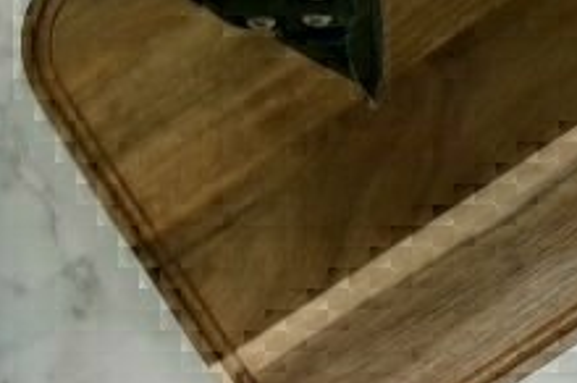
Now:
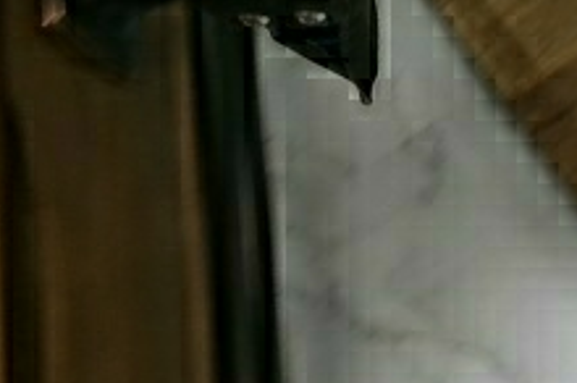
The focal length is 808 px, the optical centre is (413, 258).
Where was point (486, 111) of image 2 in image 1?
[125, 249]
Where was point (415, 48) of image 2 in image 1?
[73, 197]
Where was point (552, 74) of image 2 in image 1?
[165, 230]
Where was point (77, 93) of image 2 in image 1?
out of view
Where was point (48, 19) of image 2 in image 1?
out of view
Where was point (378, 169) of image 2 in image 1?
[43, 290]
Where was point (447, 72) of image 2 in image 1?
[97, 217]
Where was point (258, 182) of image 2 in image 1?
out of view
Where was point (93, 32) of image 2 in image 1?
out of view
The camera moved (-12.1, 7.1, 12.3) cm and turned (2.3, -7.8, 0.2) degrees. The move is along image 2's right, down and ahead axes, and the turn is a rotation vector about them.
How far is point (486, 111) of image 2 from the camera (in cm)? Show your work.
In image 1: (125, 249)
Lens distortion: small
Without the rotation = (125, 249) rotated by (-2.3, 7.8, -0.2) degrees = (244, 282)
Parallax in x = 244 − 486 = -242 px
Pixels from centre = 244 − 413 = -169 px
Depth = (focal length × move right − pixels from centre × move ahead) / parallax = (808 × (-12.1) − (-169) × 12.3) / (-242) = (-9776.8 − (-2078.7)) / (-242) = -7698.1 / (-242) = 31.8 cm
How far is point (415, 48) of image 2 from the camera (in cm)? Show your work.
In image 1: (73, 197)
Lens distortion: small
Without the rotation = (73, 197) rotated by (-2.3, 7.8, -0.2) degrees = (197, 233)
Parallax in x = 197 − 415 = -218 px
Pixels from centre = 197 − 413 = -216 px
Depth = (focal length × move right − pixels from centre × move ahead) / parallax = (808 × (-12.1) − (-216) × 12.3) / (-218) = (-9776.8 − (-2656.8)) / (-218) = -7120 / (-218) = 32.7 cm
